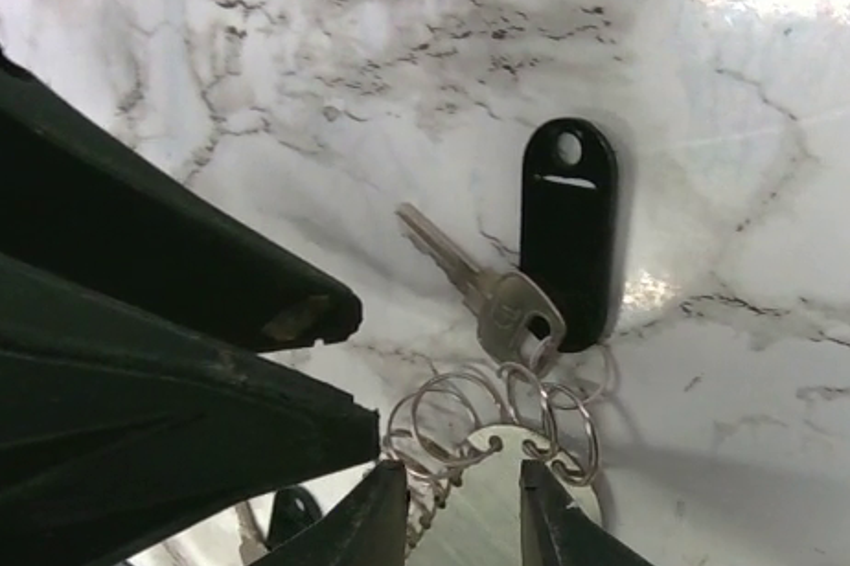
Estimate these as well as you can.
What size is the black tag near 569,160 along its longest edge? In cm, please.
4.7 centimetres.
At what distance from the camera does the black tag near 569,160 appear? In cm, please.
14.4 centimetres.
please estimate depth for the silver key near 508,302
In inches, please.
6.4 inches.
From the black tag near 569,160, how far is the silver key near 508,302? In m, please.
0.034 metres.
